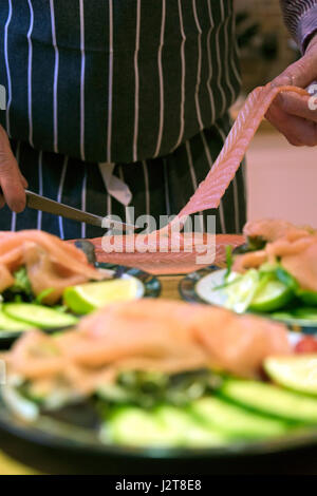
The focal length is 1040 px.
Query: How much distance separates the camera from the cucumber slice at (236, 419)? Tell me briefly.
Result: It's roughly 61 centimetres from the lens.
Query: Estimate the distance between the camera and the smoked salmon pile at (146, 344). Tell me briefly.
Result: 64 centimetres.
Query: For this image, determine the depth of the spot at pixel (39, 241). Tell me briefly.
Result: I'd estimate 87 centimetres.
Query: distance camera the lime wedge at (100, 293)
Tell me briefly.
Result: It's 82 centimetres away.
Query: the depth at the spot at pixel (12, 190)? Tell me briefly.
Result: It's roughly 102 centimetres from the lens.
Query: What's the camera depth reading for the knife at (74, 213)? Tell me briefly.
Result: 103 centimetres or so.
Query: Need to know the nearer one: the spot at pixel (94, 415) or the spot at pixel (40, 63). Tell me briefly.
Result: The spot at pixel (94, 415) sits closer.
